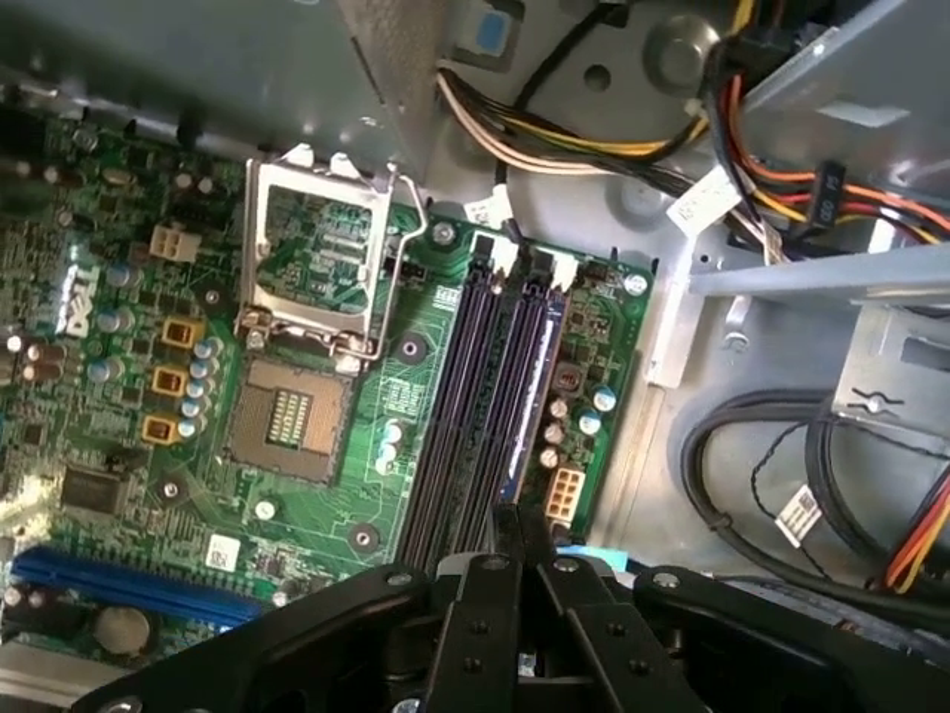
i need the depth for the ram located at (538, 394)

20 cm

depth of the open processor socket located at (303, 416)

22 cm

Does the open processor socket located at (303, 416) stretch wider than 7 cm? (Y/N)

N

